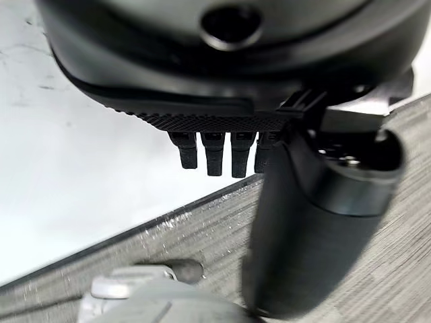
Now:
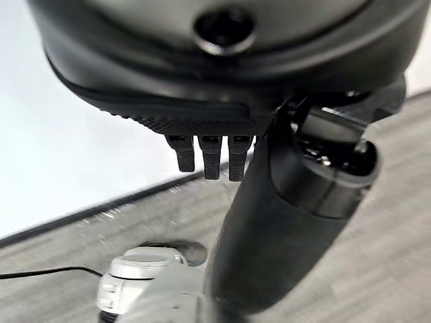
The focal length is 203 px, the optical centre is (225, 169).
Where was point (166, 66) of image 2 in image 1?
on the gripper
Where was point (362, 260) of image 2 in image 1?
[392, 249]
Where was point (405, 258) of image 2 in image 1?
[421, 243]
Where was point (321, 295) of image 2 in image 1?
[366, 283]
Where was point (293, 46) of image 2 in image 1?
on the gripper
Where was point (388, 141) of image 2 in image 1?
hidden
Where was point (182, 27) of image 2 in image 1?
moved
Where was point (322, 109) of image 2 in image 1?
moved
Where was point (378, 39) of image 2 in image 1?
on the gripper
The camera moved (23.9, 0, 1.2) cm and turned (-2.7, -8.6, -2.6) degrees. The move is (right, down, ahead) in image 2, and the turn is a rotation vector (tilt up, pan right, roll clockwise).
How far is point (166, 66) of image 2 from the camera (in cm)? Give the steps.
Match in image 1: it moves with the camera, so can't triangulate
Depth ≈ 4.8 cm
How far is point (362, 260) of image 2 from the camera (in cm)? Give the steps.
Match in image 1: (392, 249)
Lens distortion: small
Corrected for the turn = (392, 249) rotated by (2.7, 8.6, 2.6) degrees = (442, 258)
Disparity in x = 442 - 362 = 80 px
Pixels from centre = 442 - 225 = 217 px
Depth = (focal length · move right - pixels from centre · move ahead) / disparity = (203 · 23.9 - 217 · 1.2) / 80 = (4851.7 - 260.4) / 80 = 4591.3 / 80 = 57.4 cm
